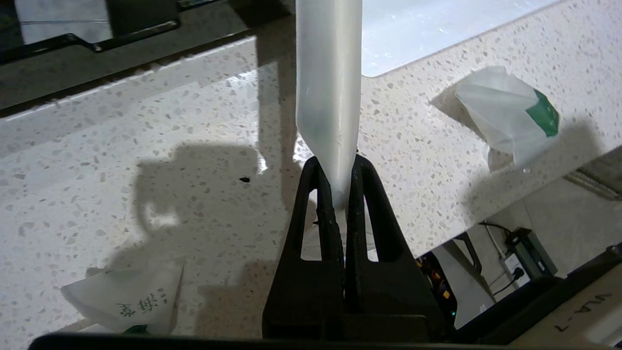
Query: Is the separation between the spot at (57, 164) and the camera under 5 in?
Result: No
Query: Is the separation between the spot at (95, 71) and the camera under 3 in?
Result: No
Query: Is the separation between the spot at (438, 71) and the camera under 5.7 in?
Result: No
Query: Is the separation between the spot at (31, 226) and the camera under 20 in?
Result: Yes
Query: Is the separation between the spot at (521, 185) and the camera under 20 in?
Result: Yes
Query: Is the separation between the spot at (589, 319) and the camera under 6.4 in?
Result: No
